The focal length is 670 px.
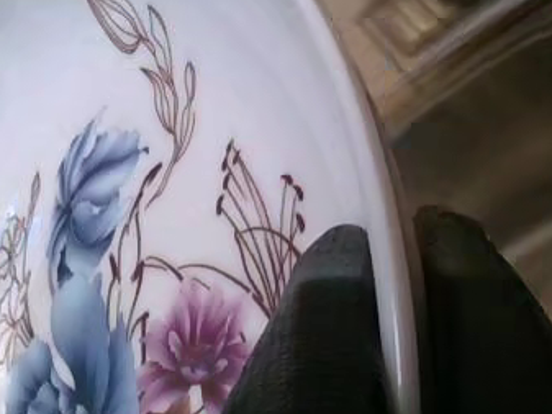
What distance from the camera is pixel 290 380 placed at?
0.063 meters

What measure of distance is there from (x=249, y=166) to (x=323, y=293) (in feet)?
0.185

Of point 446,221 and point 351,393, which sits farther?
point 446,221

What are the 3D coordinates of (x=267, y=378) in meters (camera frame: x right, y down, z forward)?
(-0.001, 0.017, 0.065)

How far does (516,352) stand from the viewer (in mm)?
62

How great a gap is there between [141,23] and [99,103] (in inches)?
1.02

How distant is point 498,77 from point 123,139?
1.267 feet

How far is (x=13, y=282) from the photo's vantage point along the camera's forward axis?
183 millimetres

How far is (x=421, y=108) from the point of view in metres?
0.543

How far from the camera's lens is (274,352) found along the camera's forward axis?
6.8 cm

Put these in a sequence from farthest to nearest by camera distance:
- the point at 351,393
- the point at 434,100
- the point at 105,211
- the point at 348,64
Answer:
1. the point at 434,100
2. the point at 105,211
3. the point at 348,64
4. the point at 351,393

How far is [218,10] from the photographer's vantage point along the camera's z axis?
0.127 m

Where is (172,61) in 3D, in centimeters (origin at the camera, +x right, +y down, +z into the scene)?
(-2.2, -3.1, 14.3)

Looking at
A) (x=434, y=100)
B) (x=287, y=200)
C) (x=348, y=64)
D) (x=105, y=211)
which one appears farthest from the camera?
(x=434, y=100)

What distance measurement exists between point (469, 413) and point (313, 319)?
0.018m

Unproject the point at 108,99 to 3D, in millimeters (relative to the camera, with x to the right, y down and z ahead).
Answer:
(-40, -26, 161)

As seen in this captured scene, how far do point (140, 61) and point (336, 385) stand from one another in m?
0.109

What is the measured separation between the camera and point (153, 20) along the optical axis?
0.474 feet

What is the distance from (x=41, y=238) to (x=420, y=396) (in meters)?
0.134

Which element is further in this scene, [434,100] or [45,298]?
[434,100]

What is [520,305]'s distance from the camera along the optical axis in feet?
0.222

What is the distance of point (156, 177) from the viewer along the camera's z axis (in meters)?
0.145
